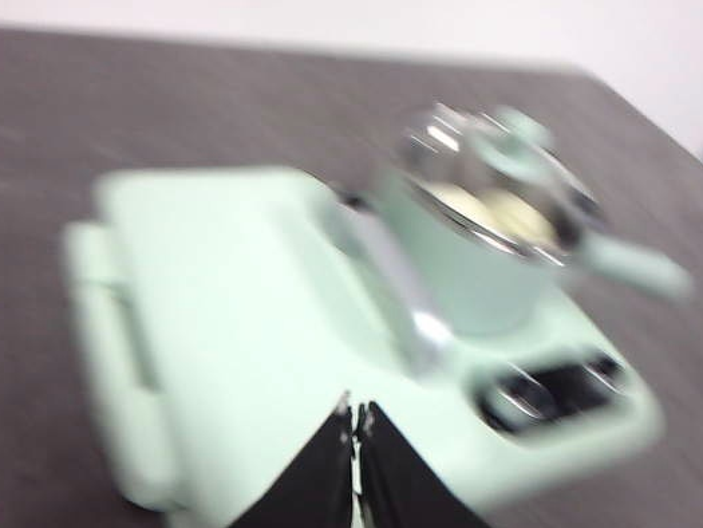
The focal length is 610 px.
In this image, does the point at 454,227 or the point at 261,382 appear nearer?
the point at 261,382

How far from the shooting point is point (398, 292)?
349 millimetres

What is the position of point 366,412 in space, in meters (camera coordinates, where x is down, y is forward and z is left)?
(0.028, 0.116, -0.003)

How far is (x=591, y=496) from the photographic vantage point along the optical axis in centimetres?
43.3

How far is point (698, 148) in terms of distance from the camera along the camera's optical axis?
1.52 m

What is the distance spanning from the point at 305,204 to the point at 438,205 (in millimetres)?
102

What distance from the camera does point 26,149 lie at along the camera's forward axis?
53.1 cm

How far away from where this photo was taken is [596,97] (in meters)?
1.03

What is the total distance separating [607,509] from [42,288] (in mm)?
429

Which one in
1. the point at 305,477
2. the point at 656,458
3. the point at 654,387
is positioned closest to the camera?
the point at 305,477

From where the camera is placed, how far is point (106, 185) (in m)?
0.53

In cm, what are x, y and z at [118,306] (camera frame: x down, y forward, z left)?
(2.4, 35.1, 13.4)

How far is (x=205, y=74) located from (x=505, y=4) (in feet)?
1.65

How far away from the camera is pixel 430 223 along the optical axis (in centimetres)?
39.7

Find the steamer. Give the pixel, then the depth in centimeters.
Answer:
(488, 231), 37.9 centimeters

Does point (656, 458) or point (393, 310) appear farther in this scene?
point (656, 458)

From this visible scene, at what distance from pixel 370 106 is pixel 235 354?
513 mm

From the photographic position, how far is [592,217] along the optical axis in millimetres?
422
